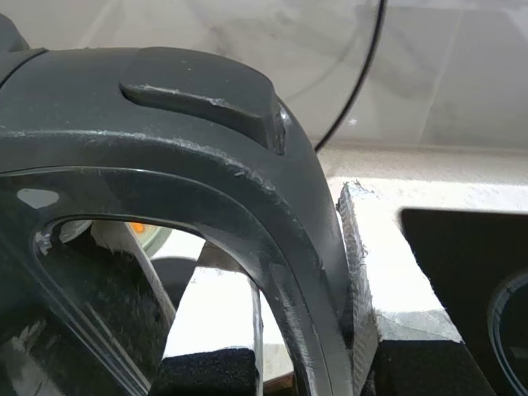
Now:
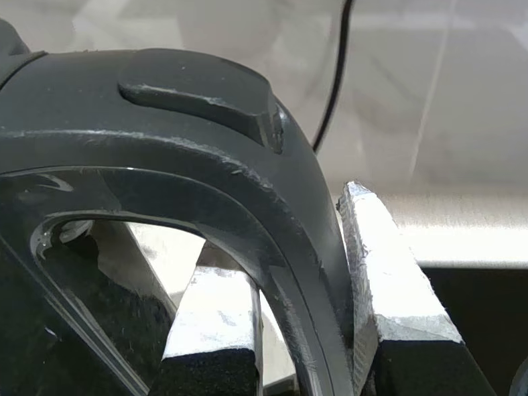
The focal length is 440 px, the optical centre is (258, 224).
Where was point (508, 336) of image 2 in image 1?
[492, 268]
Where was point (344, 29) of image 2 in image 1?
[378, 6]
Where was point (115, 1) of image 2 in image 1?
out of view
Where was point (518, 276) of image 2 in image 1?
[503, 223]
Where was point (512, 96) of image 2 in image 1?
[510, 71]
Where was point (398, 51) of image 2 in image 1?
[420, 27]
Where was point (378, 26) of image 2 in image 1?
[404, 4]
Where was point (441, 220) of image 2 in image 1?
[442, 176]
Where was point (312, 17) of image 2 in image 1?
out of view
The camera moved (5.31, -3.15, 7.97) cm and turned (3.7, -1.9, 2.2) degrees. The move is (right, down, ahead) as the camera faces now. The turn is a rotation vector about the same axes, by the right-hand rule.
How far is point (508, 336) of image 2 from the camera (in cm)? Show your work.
Match in image 1: (492, 268)
Lens distortion: small
Without the rotation = (492, 268) rotated by (-3.7, 1.9, -2.2) degrees = (515, 288)
Shift in y = 288 - 336 = -48 px
Pixels from centre = 288 - 224 = 64 px
Depth = (focal length · move down - pixels from centre · move ahead) / shift = (440 · (-3.15) - 64 · 7.97) / (-48) = (-1386 - 510.08) / (-48) = -1896.08 / (-48) = 39.5 cm
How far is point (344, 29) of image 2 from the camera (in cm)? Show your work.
Match in image 1: (378, 6)
Lens distortion: small
Without the rotation = (378, 6) rotated by (-3.7, 1.9, -2.2) degrees = (382, 34)
Shift in x = 382 - 344 = 38 px
Pixels from centre = 382 - 258 = 124 px
Depth = (focal length · move right - pixels from centre · move ahead) / shift = (440 · 5.31 - 124 · 7.97) / 38 = (2336.4 - 988.28) / 38 = 1348.12 / 38 = 35.5 cm
